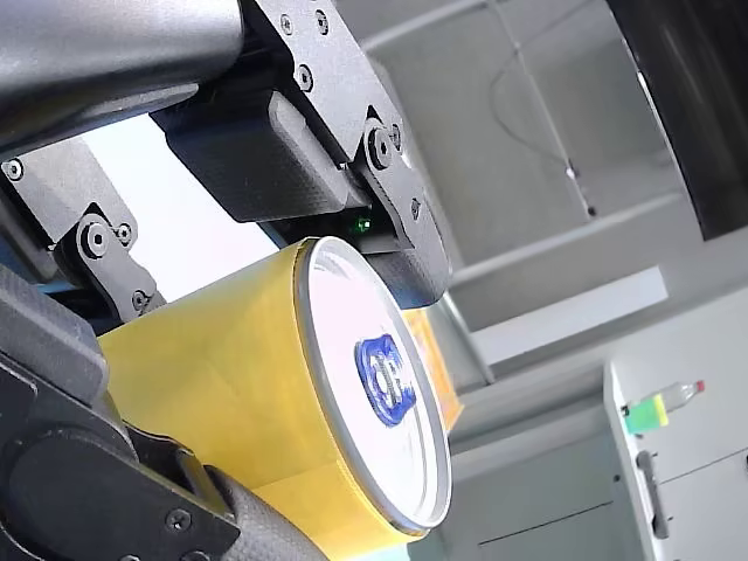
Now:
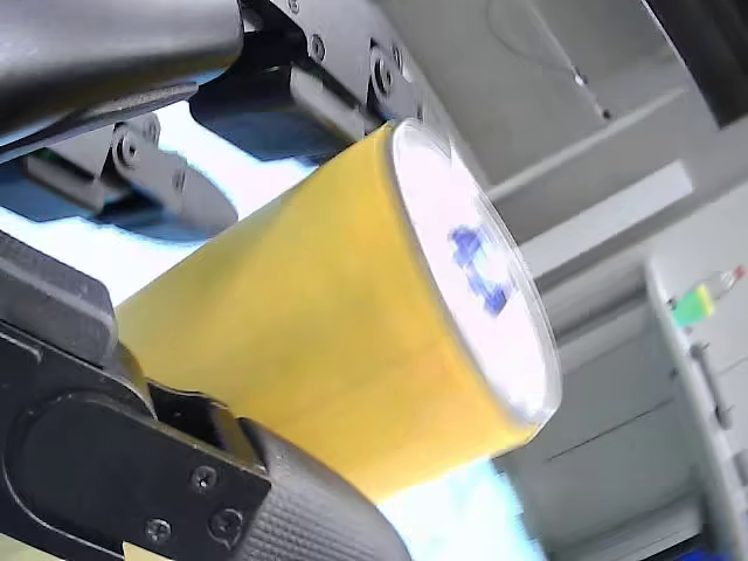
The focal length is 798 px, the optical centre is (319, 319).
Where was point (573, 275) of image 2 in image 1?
[532, 366]
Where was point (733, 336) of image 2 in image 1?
[684, 447]
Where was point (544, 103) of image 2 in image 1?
[532, 190]
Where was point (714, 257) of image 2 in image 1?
[678, 367]
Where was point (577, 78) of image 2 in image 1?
[569, 171]
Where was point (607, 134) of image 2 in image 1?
[589, 231]
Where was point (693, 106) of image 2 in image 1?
[682, 214]
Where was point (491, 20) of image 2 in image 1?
[494, 99]
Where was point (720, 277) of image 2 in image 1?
[679, 389]
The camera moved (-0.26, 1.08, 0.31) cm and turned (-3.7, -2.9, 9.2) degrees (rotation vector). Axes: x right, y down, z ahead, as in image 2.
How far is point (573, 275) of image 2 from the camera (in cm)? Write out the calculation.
Match in image 1: (532, 366)
Lens distortion: too large to triangulate
Estimated depth ≈ 249.3 cm
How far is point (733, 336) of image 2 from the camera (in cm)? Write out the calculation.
Match in image 1: (684, 447)
Lens distortion: too large to triangulate
Estimated depth ≈ 213.8 cm
